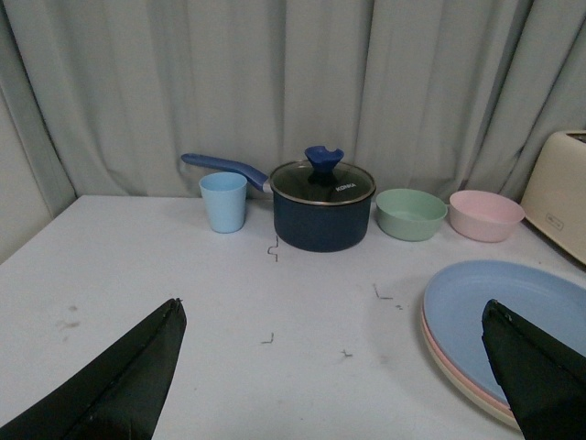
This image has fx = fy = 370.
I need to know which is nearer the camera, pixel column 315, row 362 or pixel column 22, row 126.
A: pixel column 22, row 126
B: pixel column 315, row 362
B: pixel column 315, row 362
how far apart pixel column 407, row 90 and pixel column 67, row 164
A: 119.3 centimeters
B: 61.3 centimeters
B: 61.3 centimeters
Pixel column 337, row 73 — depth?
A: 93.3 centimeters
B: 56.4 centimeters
B: 56.4 centimeters
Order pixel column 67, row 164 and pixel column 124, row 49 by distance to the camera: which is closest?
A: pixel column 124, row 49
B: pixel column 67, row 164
A: pixel column 124, row 49
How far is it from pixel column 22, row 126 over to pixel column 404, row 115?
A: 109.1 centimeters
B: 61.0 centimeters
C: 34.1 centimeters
B: 61.0 centimeters
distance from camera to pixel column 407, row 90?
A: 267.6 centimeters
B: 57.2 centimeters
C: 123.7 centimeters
B: 57.2 centimeters
